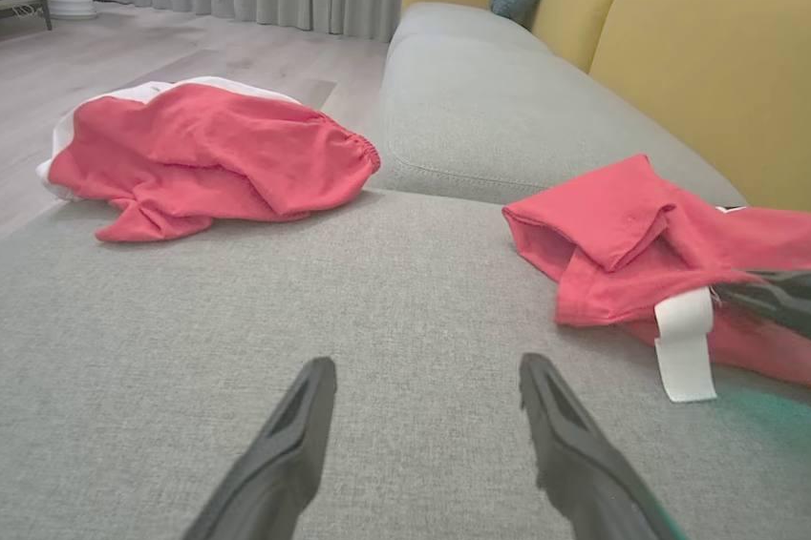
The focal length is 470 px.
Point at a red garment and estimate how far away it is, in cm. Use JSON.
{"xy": [206, 155], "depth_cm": 30.5}
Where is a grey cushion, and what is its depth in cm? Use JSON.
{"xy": [36, 425], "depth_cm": 18.4}
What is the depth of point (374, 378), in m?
0.222
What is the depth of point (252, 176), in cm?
30.6
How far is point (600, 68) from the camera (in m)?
1.345
